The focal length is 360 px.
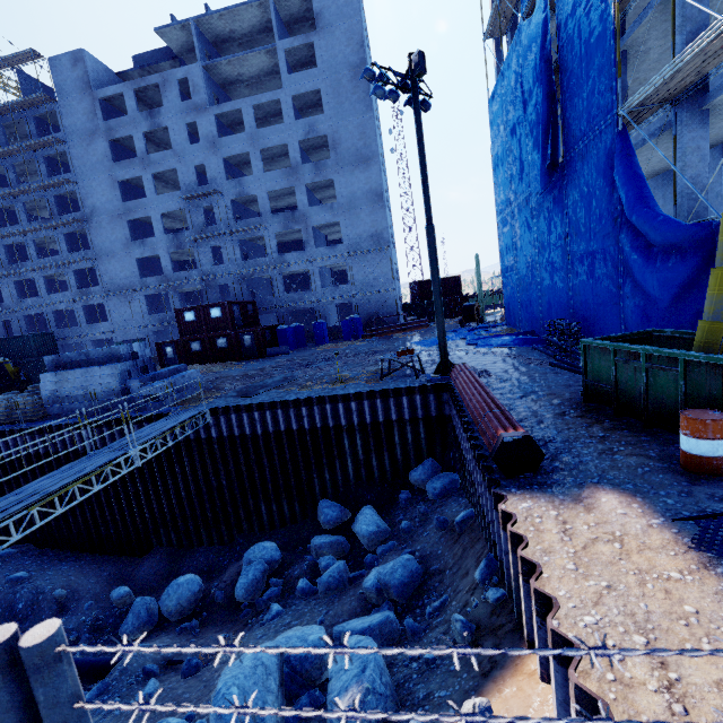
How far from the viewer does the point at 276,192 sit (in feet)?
126

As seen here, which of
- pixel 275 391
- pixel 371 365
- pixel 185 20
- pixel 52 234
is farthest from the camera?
pixel 52 234

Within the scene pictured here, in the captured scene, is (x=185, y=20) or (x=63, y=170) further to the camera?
(x=63, y=170)

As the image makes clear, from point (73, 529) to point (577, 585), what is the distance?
69.1 feet

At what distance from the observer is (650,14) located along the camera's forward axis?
40.2 feet

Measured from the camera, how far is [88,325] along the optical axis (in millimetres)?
41594

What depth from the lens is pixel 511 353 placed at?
1727 cm

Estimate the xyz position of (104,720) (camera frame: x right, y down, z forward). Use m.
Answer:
(-5.98, 8.35, 8.41)

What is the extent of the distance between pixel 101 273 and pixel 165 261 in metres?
7.99

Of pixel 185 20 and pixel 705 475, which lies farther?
pixel 185 20

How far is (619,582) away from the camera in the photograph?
12.7ft

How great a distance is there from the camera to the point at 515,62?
19375 mm

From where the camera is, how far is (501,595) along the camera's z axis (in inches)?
227

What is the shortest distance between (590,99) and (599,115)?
95 cm

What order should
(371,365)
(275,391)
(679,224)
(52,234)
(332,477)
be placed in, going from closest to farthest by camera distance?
(679,224) → (332,477) → (275,391) → (371,365) → (52,234)

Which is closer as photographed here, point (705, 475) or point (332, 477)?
point (705, 475)

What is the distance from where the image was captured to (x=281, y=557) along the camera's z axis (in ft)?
44.5

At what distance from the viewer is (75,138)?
125ft

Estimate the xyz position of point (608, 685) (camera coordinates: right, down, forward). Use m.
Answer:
(2.02, 2.65, 2.96)

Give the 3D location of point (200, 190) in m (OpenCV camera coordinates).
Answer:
(-16.56, -17.61, 37.19)

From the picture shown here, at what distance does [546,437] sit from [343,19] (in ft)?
137

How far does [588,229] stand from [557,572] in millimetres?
13944

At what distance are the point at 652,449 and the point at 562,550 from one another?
3.47 m
